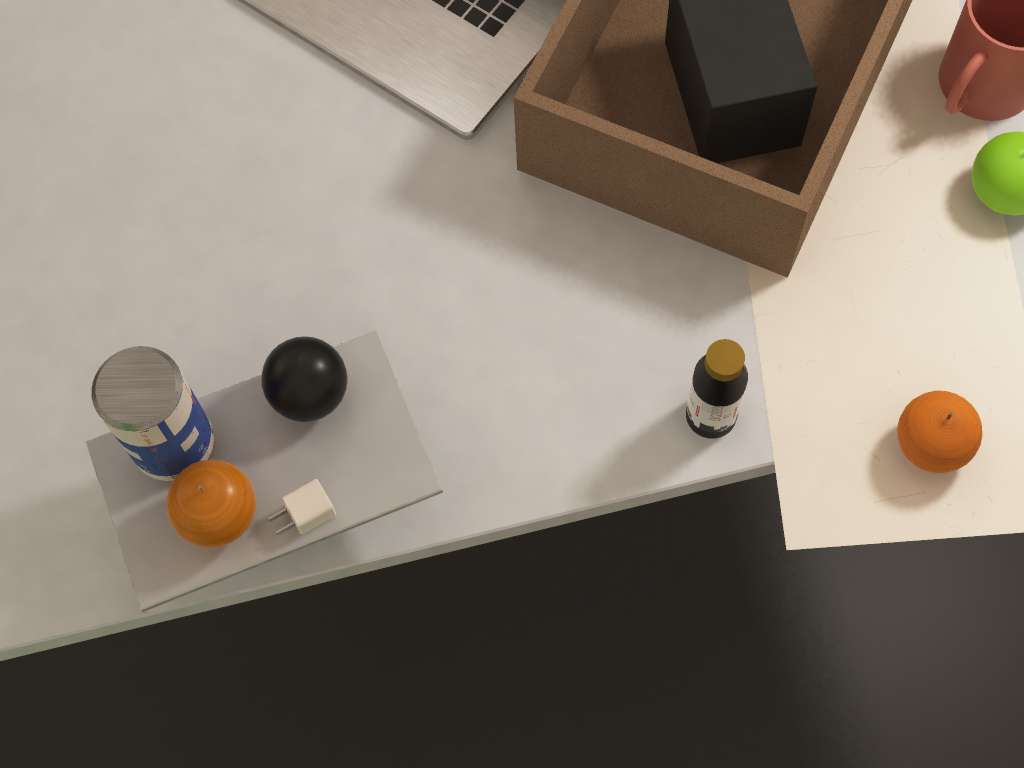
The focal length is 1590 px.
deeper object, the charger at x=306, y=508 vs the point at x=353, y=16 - the point at x=353, y=16
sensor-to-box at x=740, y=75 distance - 1.34 meters
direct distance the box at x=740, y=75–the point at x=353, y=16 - 0.38 meters
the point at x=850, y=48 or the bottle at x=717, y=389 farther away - the point at x=850, y=48
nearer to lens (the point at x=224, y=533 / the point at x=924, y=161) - the point at x=224, y=533
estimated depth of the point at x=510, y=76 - 1.45 meters
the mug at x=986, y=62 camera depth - 1.36 meters
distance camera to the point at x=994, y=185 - 1.35 meters
